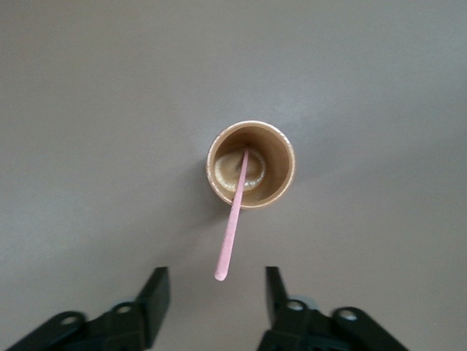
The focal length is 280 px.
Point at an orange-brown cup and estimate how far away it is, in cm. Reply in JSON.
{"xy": [271, 160], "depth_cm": 32.3}
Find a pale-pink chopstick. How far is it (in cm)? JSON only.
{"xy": [226, 251], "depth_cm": 19.5}
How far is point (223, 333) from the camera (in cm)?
37.3
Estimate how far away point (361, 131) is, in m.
0.377
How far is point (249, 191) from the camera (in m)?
0.339
